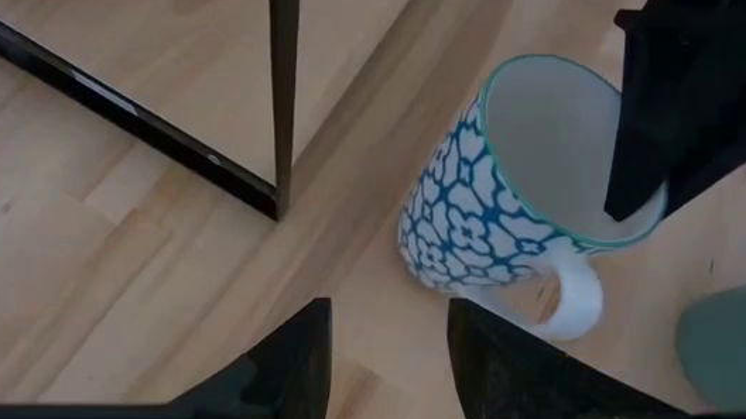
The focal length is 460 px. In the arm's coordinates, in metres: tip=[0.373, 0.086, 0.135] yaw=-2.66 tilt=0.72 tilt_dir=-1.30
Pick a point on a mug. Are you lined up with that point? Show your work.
Mug: at (505, 220)
Spot straight below the gripper: (329, 373)
Gap right in the image ~ 0.051 m
Gap up in the image ~ 0.046 m
Image right, in the arm's axes = (cos(yaw), sin(yaw)) = (cos(-2.66), sin(-2.66)) = (-0.886, -0.463)
Image up, in the arm's axes = (-sin(yaw), cos(yaw)) = (0.463, -0.886)
Move = gap right * image right + gap up * image up = 0.051 * (-0.886, -0.463) + 0.046 * (0.463, -0.886) = (-0.024, -0.064) m
Goal = tip + move = (0.373, 0.086) + (-0.024, -0.064) = (0.349, 0.022) m
Distance to move = sqrt((-0.024)**2 + (-0.064)**2) = 0.068 m
Lined up (within 0.02 m)? 0.068 >= 0.02, so no
